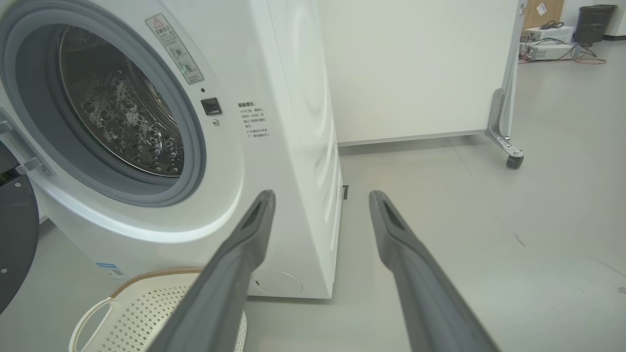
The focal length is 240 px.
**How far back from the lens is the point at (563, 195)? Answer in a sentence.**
The camera depth at the point at (563, 195) is 26.0 inches.

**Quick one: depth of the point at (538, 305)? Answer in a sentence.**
The camera is separated from the point at (538, 305) by 17.5 inches.

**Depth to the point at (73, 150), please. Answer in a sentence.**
The depth of the point at (73, 150) is 17.4 inches.

